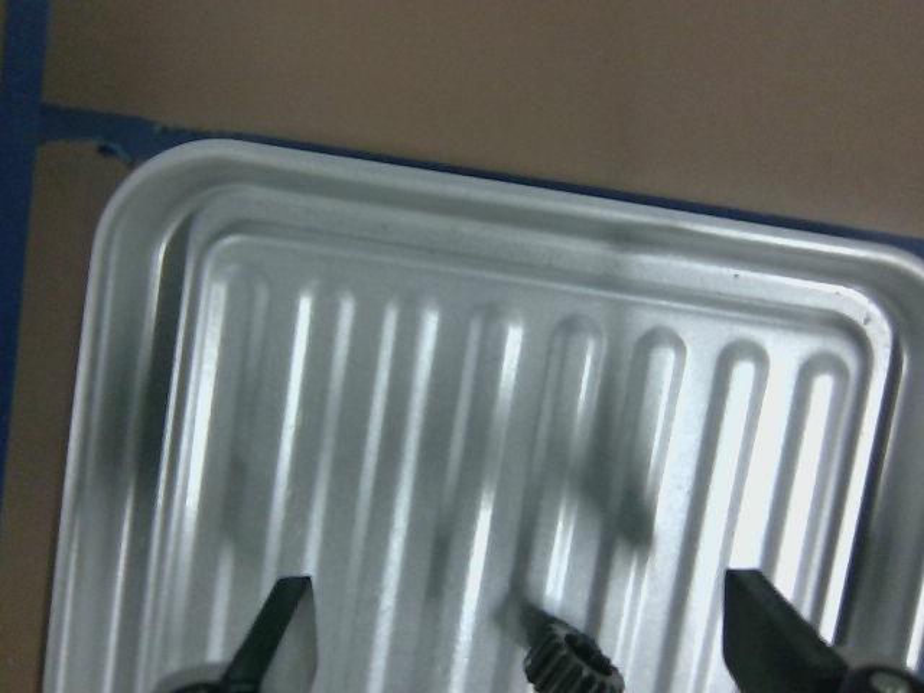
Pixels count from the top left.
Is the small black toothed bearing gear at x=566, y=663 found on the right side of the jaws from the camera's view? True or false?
True.
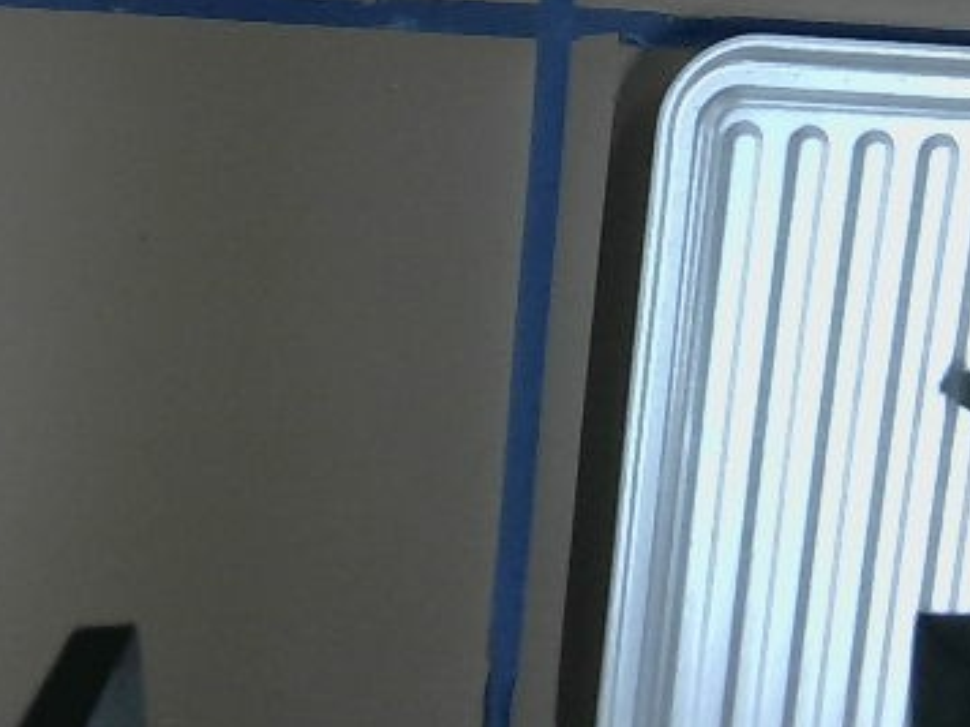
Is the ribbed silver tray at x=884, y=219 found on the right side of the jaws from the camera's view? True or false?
True.
